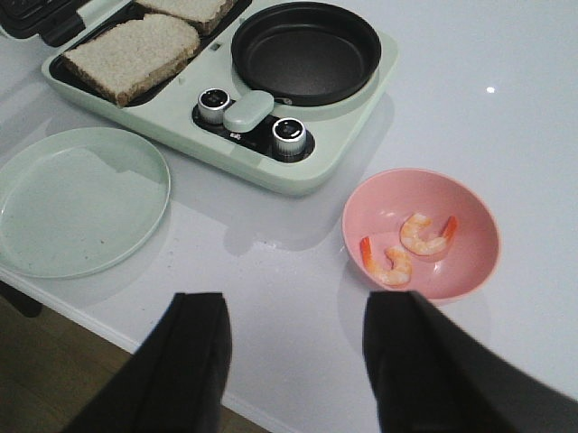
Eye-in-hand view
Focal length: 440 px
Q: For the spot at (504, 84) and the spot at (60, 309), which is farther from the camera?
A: The spot at (504, 84).
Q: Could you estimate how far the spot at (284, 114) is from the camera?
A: 460 millimeters.
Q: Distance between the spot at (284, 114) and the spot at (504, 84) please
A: 313 millimeters.
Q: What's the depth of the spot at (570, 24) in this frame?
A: 650 millimeters.
